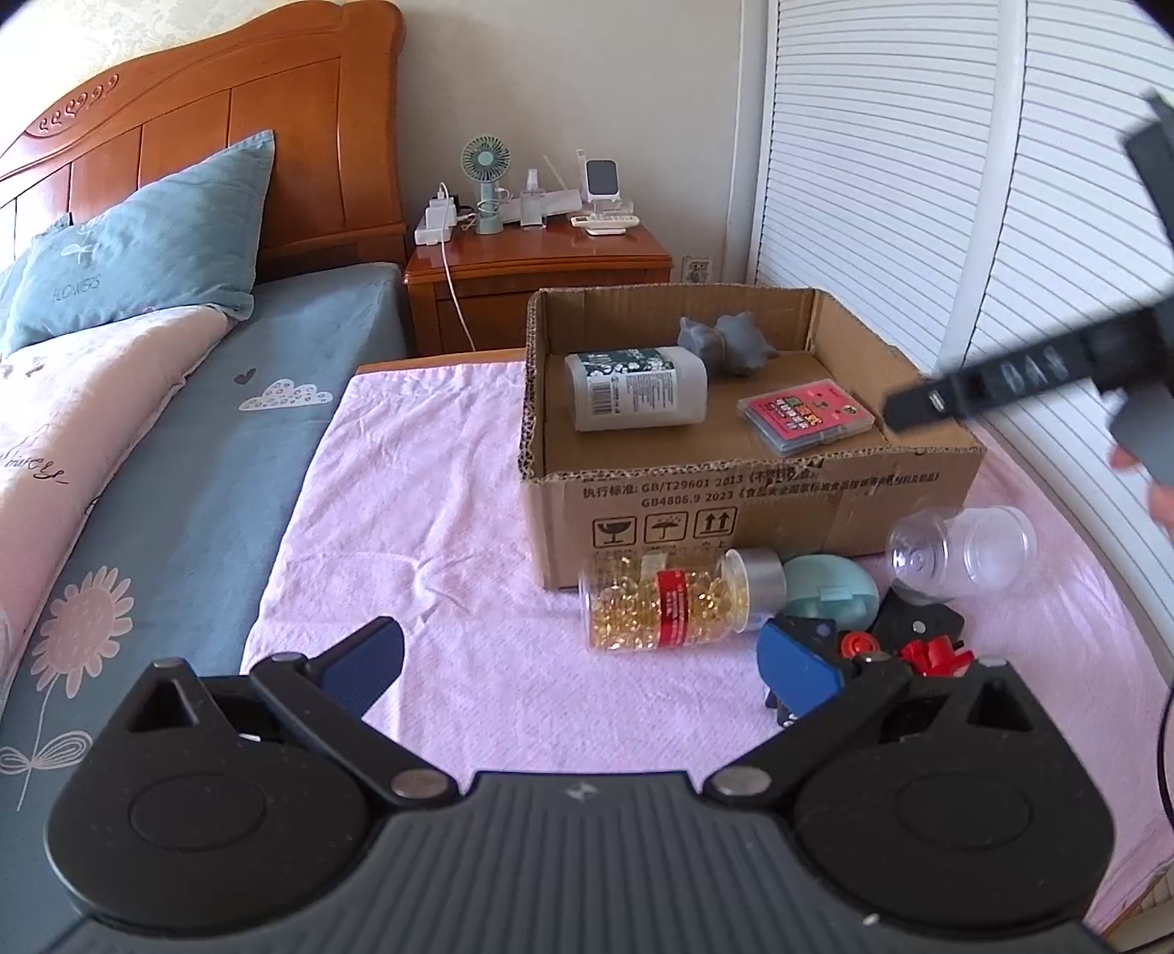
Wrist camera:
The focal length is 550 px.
**Express the location of the grey toy relative to the camera as a 3D vector in centimetres, with the axes being x forward, y left, z up.**
(39.0, -10.8, 11.4)

